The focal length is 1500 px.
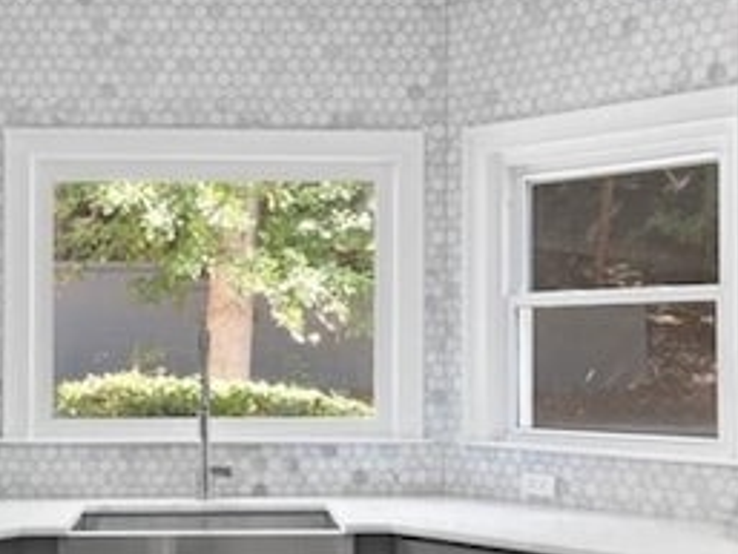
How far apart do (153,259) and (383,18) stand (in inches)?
42.3

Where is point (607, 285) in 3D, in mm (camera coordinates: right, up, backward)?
(713, -28, -4637)

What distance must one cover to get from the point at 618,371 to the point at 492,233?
23.4 inches

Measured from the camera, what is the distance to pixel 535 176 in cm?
479

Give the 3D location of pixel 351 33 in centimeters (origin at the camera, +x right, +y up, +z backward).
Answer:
(-6, 78, -488)

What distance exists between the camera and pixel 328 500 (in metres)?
4.74

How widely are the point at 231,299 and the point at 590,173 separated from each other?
1.22 m

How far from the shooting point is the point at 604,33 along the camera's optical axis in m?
4.54

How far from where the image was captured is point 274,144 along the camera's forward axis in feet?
16.0

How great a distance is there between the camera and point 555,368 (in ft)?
15.6

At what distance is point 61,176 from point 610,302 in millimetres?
1771

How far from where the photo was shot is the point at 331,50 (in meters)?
4.88

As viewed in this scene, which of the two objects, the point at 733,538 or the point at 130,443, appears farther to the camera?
the point at 130,443

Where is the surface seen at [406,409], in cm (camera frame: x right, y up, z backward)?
(12, -43, -488)

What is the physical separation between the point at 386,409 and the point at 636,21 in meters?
1.43

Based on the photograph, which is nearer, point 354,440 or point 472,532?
point 472,532

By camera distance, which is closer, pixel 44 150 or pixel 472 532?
pixel 472 532

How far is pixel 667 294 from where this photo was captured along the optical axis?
175 inches

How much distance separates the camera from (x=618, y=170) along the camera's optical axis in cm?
457

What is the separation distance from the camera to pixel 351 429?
16.1 ft

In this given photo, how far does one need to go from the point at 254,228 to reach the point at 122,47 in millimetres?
723
